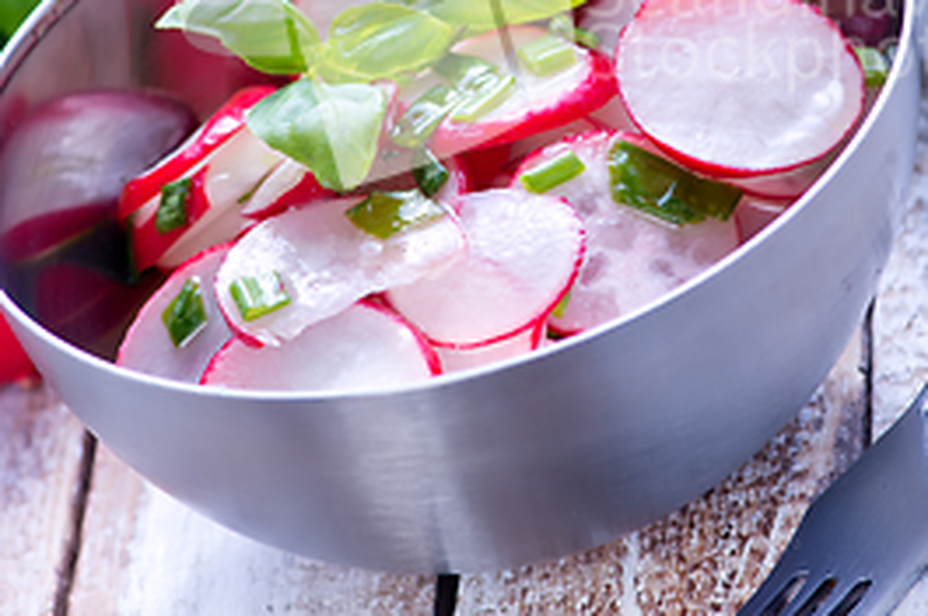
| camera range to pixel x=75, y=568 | 38.1 centimeters |
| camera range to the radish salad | 34.6 centimeters |
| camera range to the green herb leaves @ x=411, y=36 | 35.2 centimeters |
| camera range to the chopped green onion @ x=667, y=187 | 34.1 centimeters |
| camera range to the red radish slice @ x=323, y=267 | 33.0 centimeters |
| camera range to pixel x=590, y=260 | 33.6 centimeters |
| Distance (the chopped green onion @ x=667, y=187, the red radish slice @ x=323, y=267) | 4.4 centimeters |
